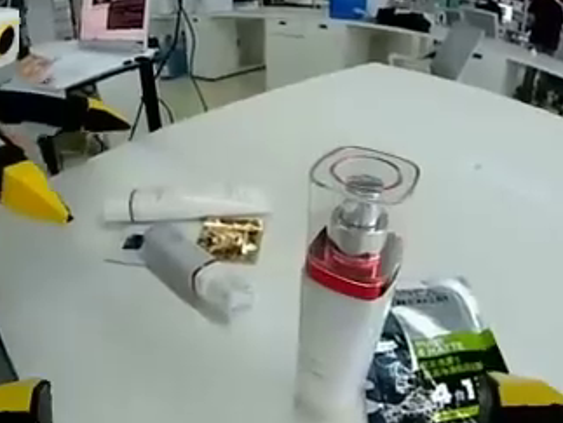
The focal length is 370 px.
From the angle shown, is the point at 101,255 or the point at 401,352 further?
the point at 101,255

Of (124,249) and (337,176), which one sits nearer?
(337,176)

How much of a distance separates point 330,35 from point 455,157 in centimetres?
230.2

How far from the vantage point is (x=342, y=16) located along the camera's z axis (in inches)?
98.49

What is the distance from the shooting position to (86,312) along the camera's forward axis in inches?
11.07

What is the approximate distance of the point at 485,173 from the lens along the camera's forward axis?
0.493 m

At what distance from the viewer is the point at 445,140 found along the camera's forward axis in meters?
0.591

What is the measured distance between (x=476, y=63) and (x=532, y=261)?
6.590 feet

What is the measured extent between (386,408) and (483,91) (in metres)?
1.008

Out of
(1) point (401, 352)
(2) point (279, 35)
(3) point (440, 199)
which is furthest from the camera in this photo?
(2) point (279, 35)

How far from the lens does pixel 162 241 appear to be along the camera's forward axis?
32.3cm

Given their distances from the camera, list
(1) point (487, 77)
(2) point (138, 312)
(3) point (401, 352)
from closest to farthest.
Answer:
(3) point (401, 352), (2) point (138, 312), (1) point (487, 77)

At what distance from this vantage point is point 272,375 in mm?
240

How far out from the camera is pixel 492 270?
322 millimetres

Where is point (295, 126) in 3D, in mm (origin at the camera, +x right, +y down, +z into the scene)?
(25, -148, 628)

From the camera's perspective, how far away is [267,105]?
726 millimetres

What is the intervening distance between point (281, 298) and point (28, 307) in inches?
9.39

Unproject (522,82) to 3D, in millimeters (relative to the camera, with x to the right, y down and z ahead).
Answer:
(1918, -1029, 2350)

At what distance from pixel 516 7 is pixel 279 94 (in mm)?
4651

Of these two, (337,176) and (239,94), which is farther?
(239,94)

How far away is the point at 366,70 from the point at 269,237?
0.856 meters

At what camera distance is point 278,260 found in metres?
0.342

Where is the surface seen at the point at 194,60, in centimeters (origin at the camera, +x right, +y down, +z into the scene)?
(-88.7, -157.6, 351.9)
